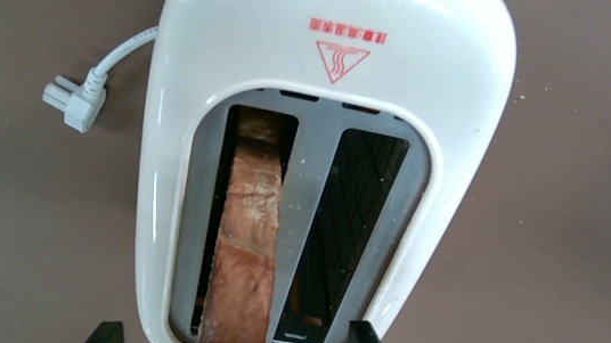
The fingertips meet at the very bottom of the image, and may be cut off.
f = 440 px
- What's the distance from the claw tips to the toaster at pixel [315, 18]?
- Roughly 115 mm.
